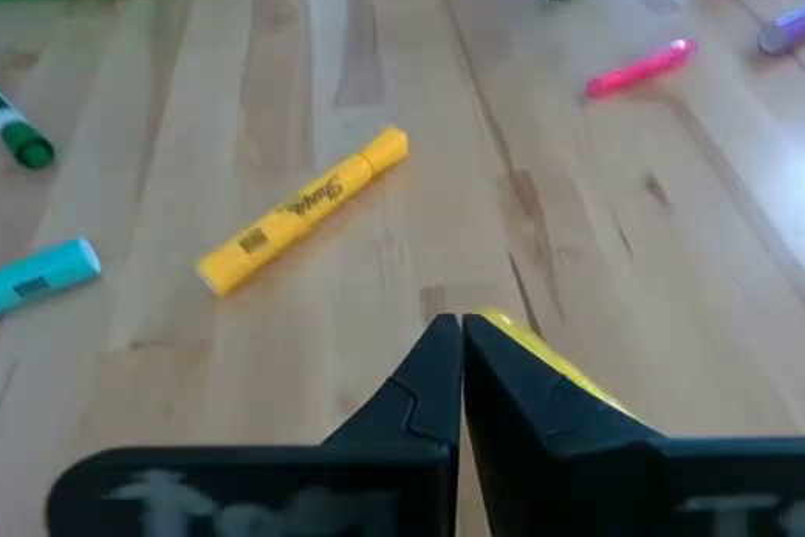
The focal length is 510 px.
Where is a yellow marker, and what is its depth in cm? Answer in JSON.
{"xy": [262, 240], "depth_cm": 22.1}
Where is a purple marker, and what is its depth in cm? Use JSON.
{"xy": [791, 28], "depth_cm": 32.0}
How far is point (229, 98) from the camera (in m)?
0.301
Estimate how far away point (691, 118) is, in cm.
29.0
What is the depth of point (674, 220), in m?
0.245
